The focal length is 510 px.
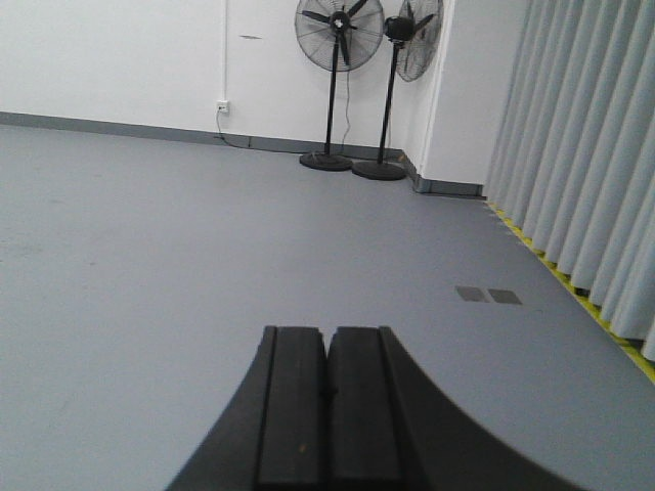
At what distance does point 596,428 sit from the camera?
1.43 meters

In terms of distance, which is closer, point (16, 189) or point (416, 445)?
point (416, 445)

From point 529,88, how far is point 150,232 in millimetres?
2044

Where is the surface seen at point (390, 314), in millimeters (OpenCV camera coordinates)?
(235, 319, 1876)

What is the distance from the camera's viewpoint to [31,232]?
87.39 inches

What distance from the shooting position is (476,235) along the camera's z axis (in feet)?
8.65

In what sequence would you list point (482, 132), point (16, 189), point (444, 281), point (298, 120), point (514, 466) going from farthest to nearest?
point (298, 120) → point (482, 132) → point (16, 189) → point (444, 281) → point (514, 466)

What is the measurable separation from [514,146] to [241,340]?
1.93m

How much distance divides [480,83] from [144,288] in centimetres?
217.5

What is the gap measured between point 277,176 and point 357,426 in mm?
3213

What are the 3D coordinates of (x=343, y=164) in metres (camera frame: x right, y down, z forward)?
(0.116, -0.457, 3.567)

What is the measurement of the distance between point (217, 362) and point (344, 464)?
152.7 cm

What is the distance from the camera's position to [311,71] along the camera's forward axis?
3.60 meters

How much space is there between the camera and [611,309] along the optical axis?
1.86m

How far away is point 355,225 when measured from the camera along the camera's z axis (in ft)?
8.64

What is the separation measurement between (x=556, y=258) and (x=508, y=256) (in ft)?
0.72

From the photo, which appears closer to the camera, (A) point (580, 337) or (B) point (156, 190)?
(A) point (580, 337)

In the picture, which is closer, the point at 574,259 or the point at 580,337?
the point at 580,337

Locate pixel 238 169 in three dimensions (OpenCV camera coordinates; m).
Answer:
(-0.578, -0.392, 3.330)

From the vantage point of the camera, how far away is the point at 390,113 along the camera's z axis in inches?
137.09

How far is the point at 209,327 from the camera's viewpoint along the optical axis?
1.70m

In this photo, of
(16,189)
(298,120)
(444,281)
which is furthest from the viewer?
(298,120)

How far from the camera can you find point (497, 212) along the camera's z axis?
297.3cm
